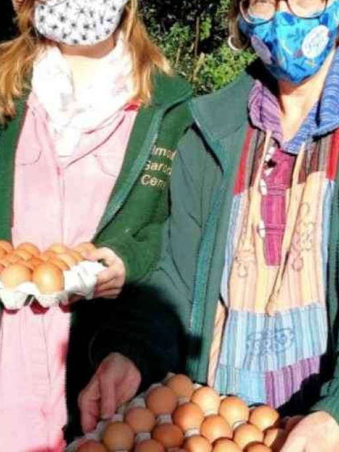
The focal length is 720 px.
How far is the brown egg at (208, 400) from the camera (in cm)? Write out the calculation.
Edge pixels: (194, 389), (217, 412)
True span ≈ 8.4 cm
Span in pixels = √((217 - 194)² + (412 - 389)²) = 33 px
Distance = focal length · true span / span in pixels = 720 · 8.4 / 33 = 183.3 cm
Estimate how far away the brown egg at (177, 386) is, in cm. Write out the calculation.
Edge pixels: (169, 376), (190, 398)
True span ≈ 7.9 cm
Span in pixels = √((190 - 169)² + (398 - 376)²) = 30 px
Distance = focal length · true span / span in pixels = 720 · 7.9 / 30 = 189.6 cm
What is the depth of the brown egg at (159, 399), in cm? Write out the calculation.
Edge pixels: (145, 400), (178, 400)
True span ≈ 8.3 cm
Span in pixels = 178 - 145 = 33 px
Distance = focal length · true span / span in pixels = 720 · 8.3 / 33 = 181.1 cm
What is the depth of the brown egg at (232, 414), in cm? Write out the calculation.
Edge pixels: (222, 397), (245, 422)
True span ≈ 8.4 cm
Span in pixels = √((245 - 222)² + (422 - 397)²) = 34 px
Distance = focal length · true span / span in pixels = 720 · 8.4 / 34 = 177.9 cm
